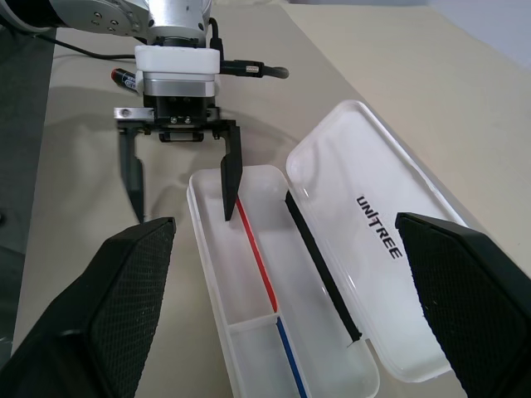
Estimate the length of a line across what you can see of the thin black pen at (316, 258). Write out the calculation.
Real size ≈ 13.8 cm
Opposite edges: (286, 196), (357, 340)
Size in the image = √((357 - 286)² + (340 - 196)²) = 161 px
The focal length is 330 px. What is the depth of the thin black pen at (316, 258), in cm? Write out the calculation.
Distance = focal length · real size / size in the image = 330 · 13.8 / 161 = 28.3 cm
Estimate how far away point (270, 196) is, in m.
0.310
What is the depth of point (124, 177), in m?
0.237
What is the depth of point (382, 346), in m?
0.197
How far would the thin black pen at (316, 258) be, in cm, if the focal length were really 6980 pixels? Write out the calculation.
Distance = focal length · real size / size in the image = 6980 · 13.8 / 161 = 598.3 cm
